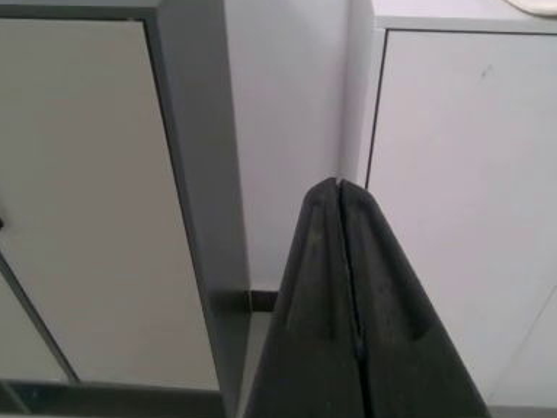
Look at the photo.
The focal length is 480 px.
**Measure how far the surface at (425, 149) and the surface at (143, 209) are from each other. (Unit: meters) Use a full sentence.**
The segment joining the surface at (425, 149) and the surface at (143, 209) has a length of 0.278 m.

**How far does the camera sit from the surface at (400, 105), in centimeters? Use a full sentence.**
In camera coordinates, the surface at (400, 105) has a depth of 37.6 cm.

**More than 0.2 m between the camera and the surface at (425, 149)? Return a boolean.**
true

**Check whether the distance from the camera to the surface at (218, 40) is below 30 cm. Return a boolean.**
false

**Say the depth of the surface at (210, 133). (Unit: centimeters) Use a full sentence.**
Along the camera's viewing axis, the surface at (210, 133) is 55.8 cm out.

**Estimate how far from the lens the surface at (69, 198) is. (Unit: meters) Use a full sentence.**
The surface at (69, 198) sits 0.480 m from the camera.

